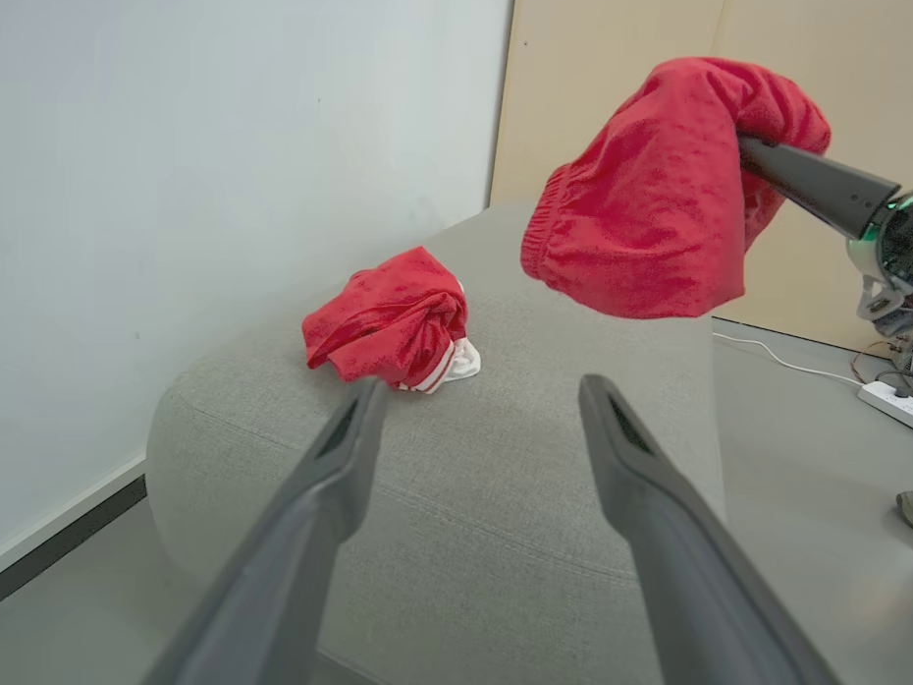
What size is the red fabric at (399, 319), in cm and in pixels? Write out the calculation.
Actual span ~ 13.3 cm
Opposite edges: (339, 374), (451, 274)
Apparent span = sqrt((451 - 339)**2 + (374 - 274)**2) = 150 px
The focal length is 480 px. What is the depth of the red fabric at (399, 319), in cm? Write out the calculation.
Depth = focal length * actual span / apparent span = 480 * 13.3 / 150 = 42.6 cm
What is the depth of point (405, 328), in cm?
40.6
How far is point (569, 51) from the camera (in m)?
1.399
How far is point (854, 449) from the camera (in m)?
1.050
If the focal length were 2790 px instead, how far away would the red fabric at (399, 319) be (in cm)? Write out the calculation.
Depth = focal length * actual span / apparent span = 2790 * 13.3 / 150 = 247.4 cm
